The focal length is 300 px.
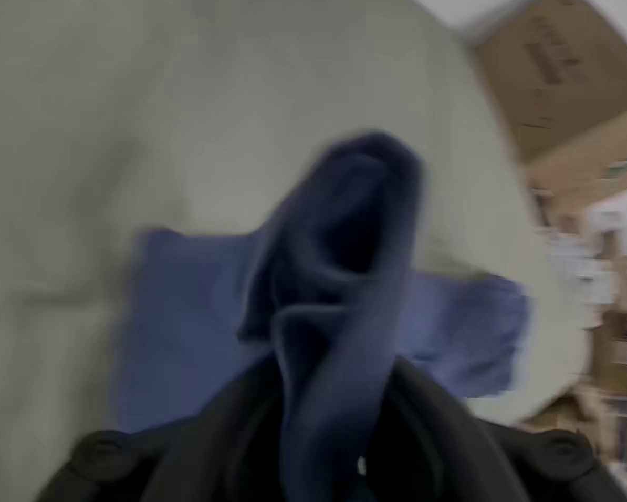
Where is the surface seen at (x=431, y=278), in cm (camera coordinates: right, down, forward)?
(14.4, 3.6, 34.6)

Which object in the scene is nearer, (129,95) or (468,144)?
(129,95)

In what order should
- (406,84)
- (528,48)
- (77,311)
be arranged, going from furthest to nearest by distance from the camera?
(528,48) → (406,84) → (77,311)

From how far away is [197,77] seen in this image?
0.740 feet

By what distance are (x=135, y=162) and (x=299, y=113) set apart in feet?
0.567

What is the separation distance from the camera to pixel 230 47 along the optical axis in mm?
255

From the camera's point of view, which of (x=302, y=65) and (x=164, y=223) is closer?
(x=164, y=223)

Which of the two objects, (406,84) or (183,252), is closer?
(183,252)

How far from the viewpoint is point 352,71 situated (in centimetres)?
36.8

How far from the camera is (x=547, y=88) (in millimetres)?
591

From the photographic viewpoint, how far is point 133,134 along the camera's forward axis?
0.185 meters

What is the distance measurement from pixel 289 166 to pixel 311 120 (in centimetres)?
7.1

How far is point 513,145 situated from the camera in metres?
0.684

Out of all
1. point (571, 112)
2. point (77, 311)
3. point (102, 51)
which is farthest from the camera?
point (571, 112)

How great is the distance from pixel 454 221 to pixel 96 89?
1.549 ft

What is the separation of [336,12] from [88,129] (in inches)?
17.84

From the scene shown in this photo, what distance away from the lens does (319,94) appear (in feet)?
1.024

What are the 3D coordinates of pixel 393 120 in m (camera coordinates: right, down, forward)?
(0.114, -0.187, 0.392)

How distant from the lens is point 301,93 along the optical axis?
0.971 ft

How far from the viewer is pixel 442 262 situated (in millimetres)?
375

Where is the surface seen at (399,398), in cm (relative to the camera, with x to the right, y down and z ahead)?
(2.1, 3.8, 6.9)

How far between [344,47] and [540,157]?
1.990 feet

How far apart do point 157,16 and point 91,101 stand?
131mm
